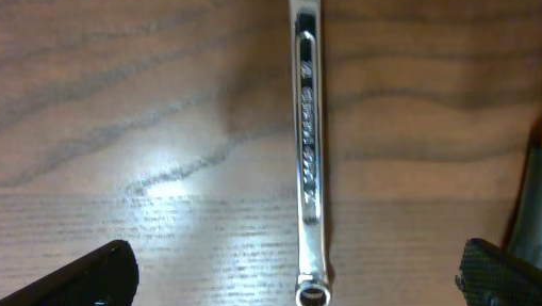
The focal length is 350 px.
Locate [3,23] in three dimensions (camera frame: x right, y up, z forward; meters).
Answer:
(-0.093, 0.045, 0.125)

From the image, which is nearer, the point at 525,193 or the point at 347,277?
the point at 525,193

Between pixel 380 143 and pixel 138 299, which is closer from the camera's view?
pixel 380 143

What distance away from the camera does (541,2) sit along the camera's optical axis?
10.5 centimetres

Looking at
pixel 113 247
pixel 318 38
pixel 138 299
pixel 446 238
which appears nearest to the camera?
pixel 113 247

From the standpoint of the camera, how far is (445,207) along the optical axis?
0.14 metres

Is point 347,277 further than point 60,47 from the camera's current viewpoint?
Yes

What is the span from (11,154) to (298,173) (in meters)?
0.12

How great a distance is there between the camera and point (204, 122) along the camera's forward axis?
0.429 ft

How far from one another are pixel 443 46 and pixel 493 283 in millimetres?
75

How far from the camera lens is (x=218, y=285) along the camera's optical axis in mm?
160

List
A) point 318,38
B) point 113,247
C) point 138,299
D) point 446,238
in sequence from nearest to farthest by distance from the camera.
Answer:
point 113,247 < point 318,38 < point 446,238 < point 138,299

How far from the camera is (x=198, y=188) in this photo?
142mm

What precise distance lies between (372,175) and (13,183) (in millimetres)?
147

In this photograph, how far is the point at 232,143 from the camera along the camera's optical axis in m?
0.13

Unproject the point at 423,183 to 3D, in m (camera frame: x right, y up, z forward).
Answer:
(0.060, -0.012, 0.132)

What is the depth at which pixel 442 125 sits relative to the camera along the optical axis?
0.12 metres

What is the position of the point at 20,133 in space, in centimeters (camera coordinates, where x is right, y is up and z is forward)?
(-9.8, 0.8, 14.0)

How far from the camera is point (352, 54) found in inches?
4.60

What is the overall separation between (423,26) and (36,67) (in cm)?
13.8

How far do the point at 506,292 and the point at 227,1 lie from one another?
113 millimetres

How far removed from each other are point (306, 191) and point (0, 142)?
4.82 inches

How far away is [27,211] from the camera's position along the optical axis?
6.06 inches
